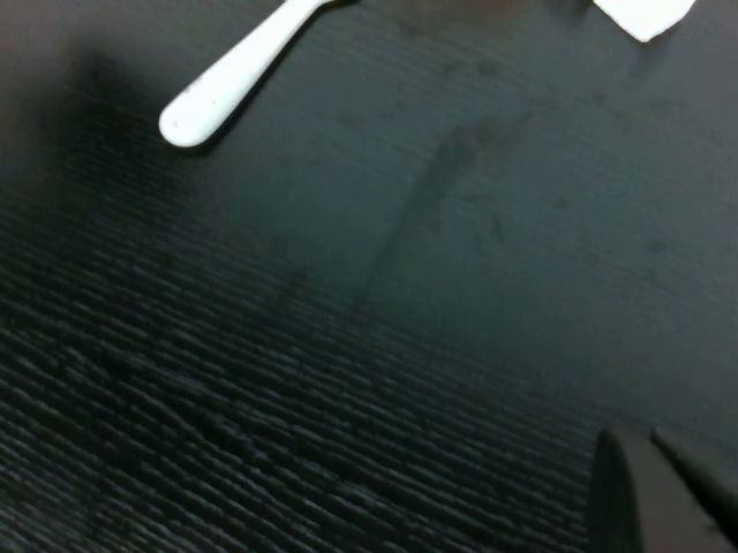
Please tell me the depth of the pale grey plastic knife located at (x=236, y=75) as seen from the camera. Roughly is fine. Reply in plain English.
Approximately 300 millimetres.
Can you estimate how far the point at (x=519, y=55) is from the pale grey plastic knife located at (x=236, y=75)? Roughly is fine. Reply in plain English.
Roughly 123 millimetres in a straight line.
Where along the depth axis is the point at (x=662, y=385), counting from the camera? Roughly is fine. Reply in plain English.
Maybe 257 millimetres.
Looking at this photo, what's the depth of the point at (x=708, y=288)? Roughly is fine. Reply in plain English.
Approximately 270 millimetres.
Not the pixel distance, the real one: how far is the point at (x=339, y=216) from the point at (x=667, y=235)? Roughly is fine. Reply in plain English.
Roughly 129 millimetres.
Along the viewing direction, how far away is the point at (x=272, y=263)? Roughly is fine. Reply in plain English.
Around 271 millimetres.
